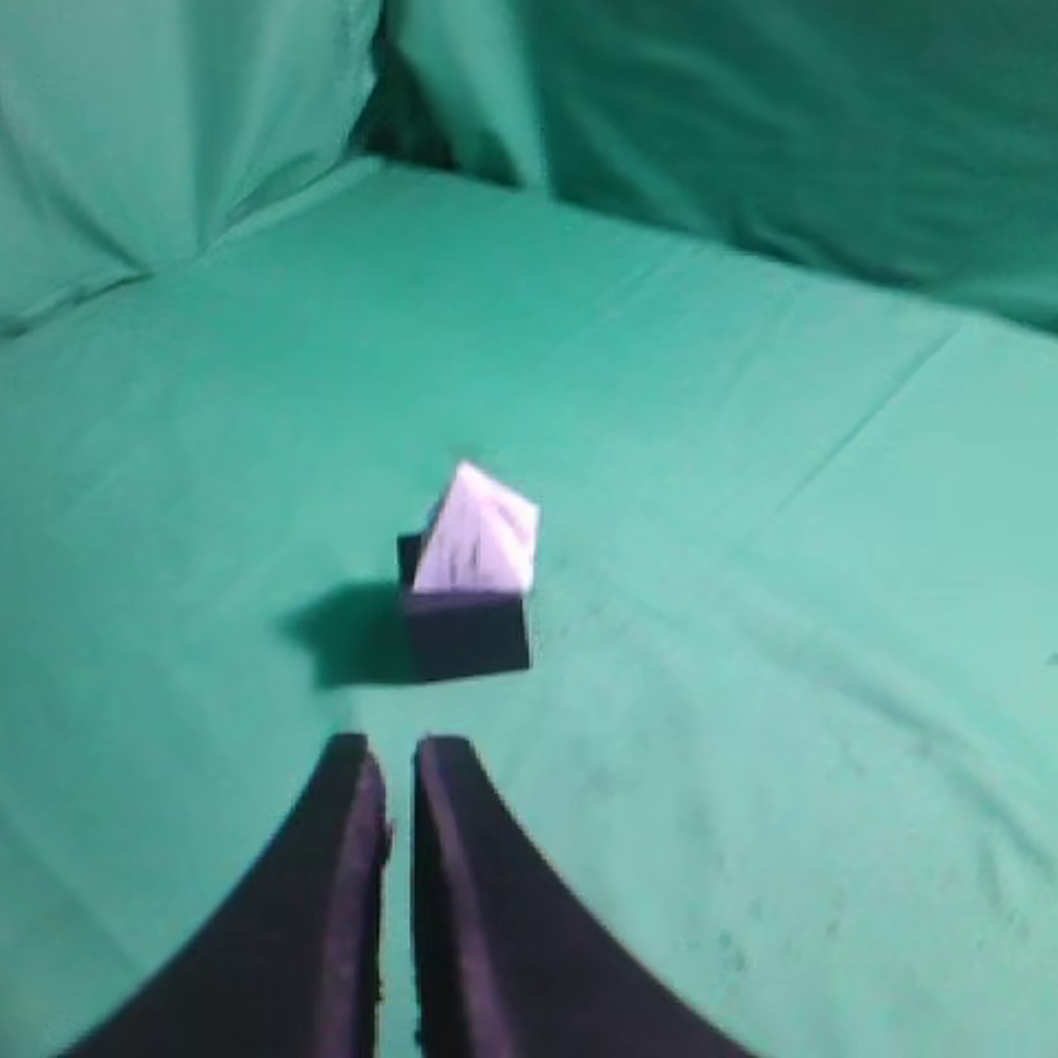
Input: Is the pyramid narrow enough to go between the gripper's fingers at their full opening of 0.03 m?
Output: No
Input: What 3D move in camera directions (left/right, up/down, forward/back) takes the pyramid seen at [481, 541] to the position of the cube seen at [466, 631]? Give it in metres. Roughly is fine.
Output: 0.01 m left, 0.05 m down, 0.01 m forward
